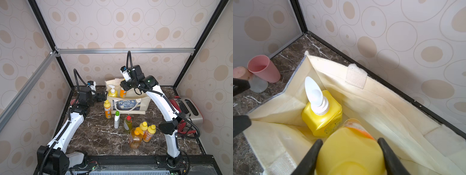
* **the orange bottle near (350, 156) depth from viewpoint:** 6 cm
* **the point at (463, 66) to the orange bottle near (350, 156) dist:** 42 cm
* **viewer distance to the point at (249, 15):** 42 cm
